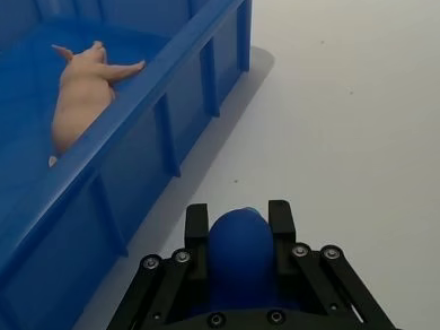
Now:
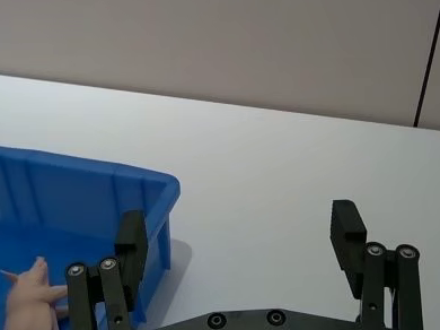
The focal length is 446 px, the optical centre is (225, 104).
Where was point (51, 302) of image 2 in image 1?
[109, 80]
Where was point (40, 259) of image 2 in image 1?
[98, 43]
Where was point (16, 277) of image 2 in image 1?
[71, 55]
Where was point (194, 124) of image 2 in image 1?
out of view
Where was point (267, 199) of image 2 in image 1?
[366, 18]
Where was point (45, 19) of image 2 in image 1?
out of view
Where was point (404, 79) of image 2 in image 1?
out of view
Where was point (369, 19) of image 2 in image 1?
out of view
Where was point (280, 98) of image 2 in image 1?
out of view
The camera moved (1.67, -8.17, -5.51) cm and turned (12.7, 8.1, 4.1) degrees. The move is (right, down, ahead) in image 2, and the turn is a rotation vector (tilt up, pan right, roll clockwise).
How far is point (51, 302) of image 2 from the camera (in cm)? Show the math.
Same point in image 1: (109, 80)
Lens distortion: small
Without the rotation = (109, 80) rotated by (-12.7, -8.1, -4.1) degrees = (38, 192)
Shift in y = 192 - 302 = -110 px
Pixels from centre = 192 - 104 = 88 px
Depth = (focal length · move down - pixels from centre · move ahead) / shift = (446 · (-8.17) - 88 · (-5.51)) / (-110) = (-3643.82 - (-484.88)) / (-110) = -3158.94 / (-110) = 28.7 cm
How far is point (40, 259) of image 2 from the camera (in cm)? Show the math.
Same point in image 1: (98, 43)
Lens distortion: small
Without the rotation = (98, 43) rotated by (-12.7, -8.1, -4.1) degrees = (26, 154)
Shift in y = 154 - 259 = -105 px
Pixels from centre = 154 - 104 = 50 px
Depth = (focal length · move down - pixels from centre · move ahead) / shift = (446 · (-8.17) - 50 · (-5.51)) / (-105) = (-3643.82 - (-275.5)) / (-105) = -3368.32 / (-105) = 32.1 cm
